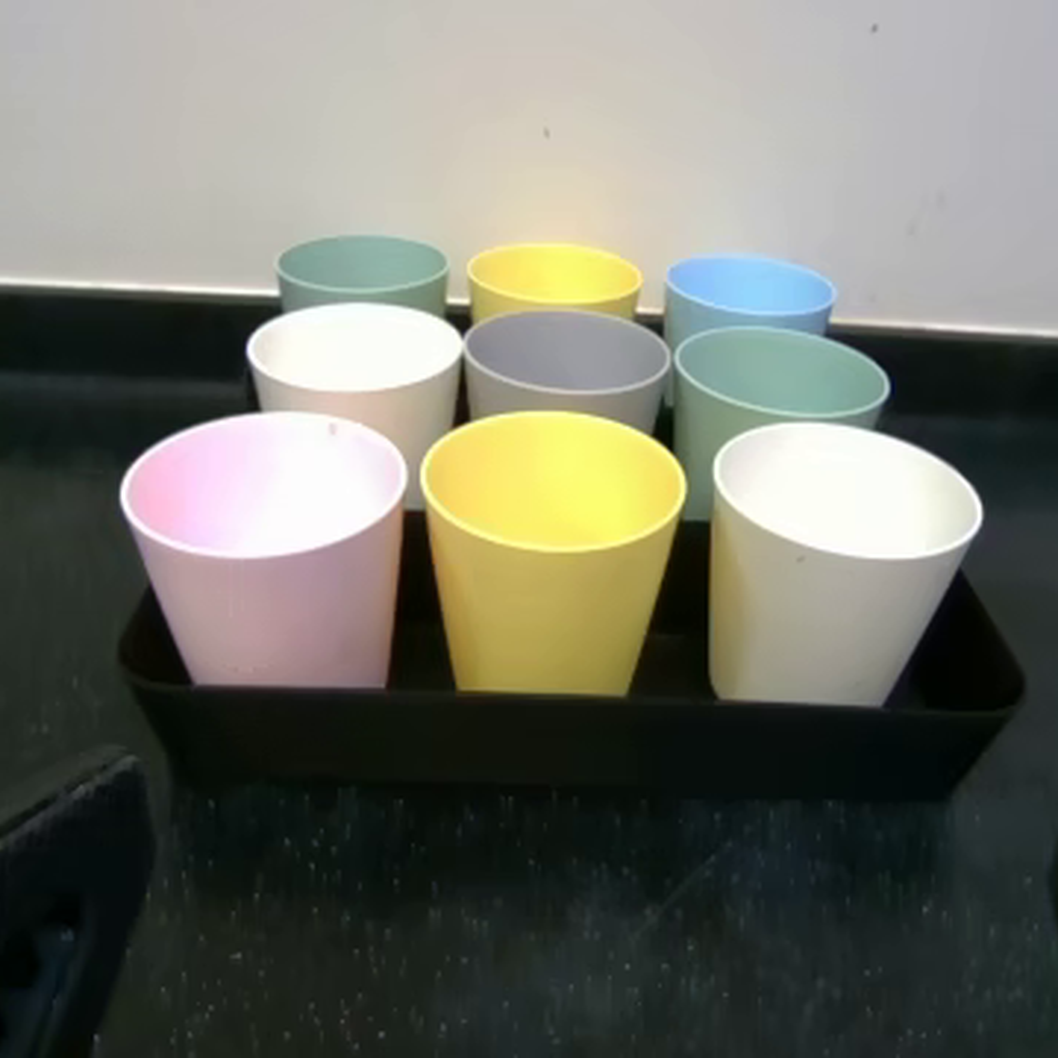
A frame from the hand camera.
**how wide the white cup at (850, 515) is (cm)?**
Probably around 7 centimetres.

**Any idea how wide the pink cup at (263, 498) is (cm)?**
7 centimetres

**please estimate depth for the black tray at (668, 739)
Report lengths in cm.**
Around 28 centimetres.

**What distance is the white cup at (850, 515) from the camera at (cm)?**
Close to 32 centimetres.

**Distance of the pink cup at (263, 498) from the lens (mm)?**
Roughly 295 millimetres from the viewpoint.

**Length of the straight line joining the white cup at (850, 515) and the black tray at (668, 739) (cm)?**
Straight line: 10 centimetres.

